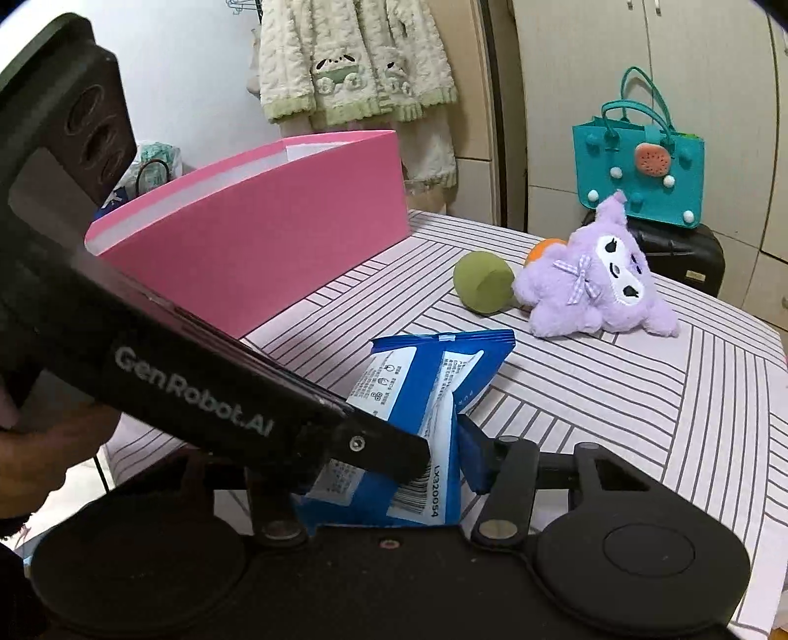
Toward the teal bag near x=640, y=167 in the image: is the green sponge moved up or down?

up

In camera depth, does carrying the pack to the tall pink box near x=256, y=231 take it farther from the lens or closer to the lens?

farther

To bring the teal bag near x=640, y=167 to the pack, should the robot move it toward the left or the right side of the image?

left

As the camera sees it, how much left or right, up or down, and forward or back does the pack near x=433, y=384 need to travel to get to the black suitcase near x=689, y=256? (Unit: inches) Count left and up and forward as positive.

[-22.6, 7.3, 14.5]

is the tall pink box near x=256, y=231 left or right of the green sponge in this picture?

left

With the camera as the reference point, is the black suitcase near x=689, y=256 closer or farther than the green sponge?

farther

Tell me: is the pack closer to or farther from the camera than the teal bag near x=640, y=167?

closer

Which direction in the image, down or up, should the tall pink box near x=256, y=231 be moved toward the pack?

down

